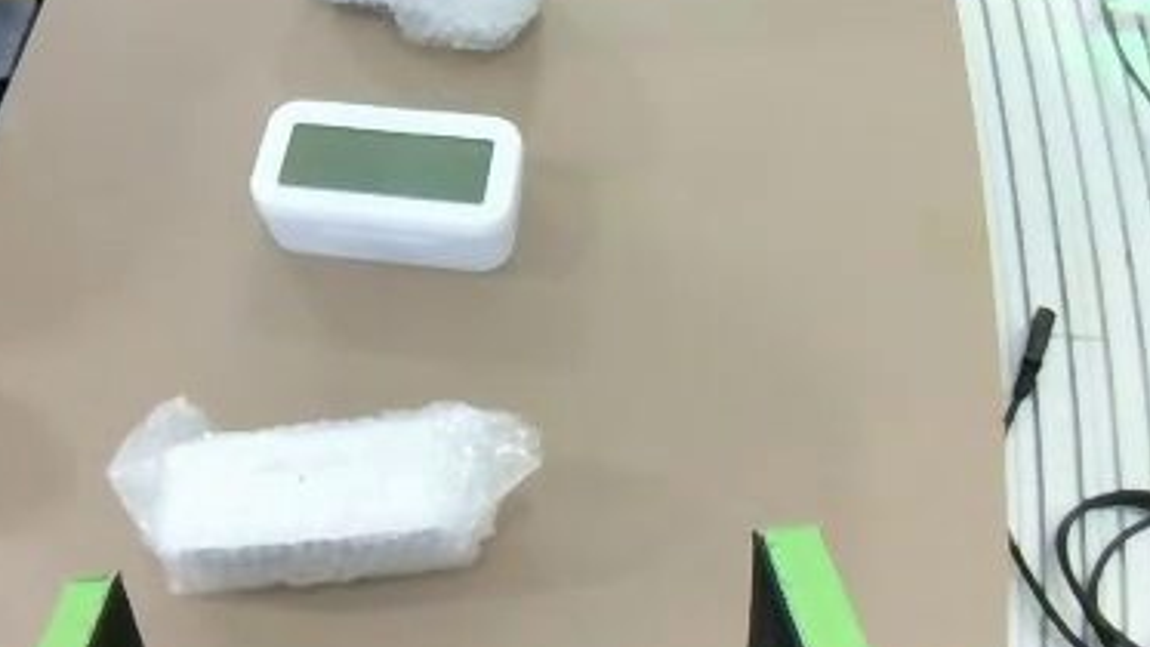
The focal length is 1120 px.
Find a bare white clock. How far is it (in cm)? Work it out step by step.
Location: (393, 180)
Edge pixels: (254, 173), (519, 196)
Size in pixels = sqrt((519 - 254)**2 + (196 - 173)**2) = 266 px
Real size ~ 13.7 cm
Depth = focal length * real size / size in pixels = 1120 * 13.7 / 266 = 57.7 cm
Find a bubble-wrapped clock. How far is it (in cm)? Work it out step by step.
Location: (325, 497)
Edge pixels: (118, 496), (507, 496)
Size in pixels = 507 - 118 = 389 px
Real size ~ 16.5 cm
Depth = focal length * real size / size in pixels = 1120 * 16.5 / 389 = 47.5 cm
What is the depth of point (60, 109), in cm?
67.0
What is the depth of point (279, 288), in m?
0.598
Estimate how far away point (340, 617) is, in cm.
51.4
